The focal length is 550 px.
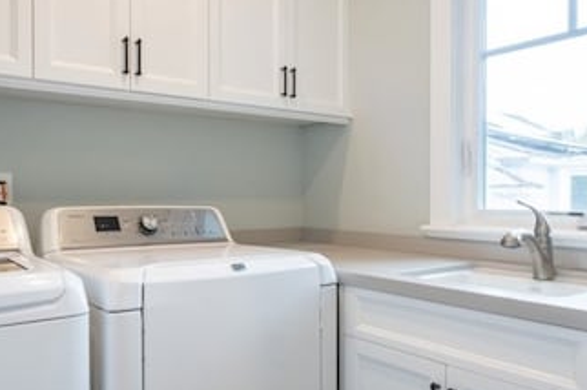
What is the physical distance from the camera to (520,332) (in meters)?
1.32

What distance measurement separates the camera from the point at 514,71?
6.81 ft

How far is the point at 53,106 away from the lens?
1.87 m

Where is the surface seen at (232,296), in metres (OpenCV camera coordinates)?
(-0.16, 0.26, 1.39)

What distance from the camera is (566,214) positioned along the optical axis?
1897 mm

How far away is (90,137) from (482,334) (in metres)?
1.45

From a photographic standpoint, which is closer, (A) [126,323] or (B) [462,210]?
(A) [126,323]

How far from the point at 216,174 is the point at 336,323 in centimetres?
93

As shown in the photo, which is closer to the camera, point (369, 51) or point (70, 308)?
point (70, 308)

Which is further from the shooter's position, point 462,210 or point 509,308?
point 462,210

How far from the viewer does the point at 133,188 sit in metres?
2.08

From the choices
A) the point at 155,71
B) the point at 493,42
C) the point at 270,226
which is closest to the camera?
the point at 155,71

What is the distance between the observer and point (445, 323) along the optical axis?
1460 millimetres

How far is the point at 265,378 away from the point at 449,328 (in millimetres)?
494

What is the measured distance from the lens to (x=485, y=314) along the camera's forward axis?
53.9 inches

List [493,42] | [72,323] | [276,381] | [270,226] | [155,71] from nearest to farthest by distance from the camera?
1. [72,323]
2. [276,381]
3. [155,71]
4. [493,42]
5. [270,226]

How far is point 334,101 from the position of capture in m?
2.39

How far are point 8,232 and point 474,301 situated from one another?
1.24 m

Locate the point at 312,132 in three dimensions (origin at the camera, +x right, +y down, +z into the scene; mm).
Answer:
(78, -300, 2654)

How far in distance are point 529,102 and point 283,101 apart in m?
0.88

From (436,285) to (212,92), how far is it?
40.2 inches

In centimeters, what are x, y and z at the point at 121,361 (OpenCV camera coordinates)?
(-40, 38, 120)

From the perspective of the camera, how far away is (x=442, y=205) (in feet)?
6.98
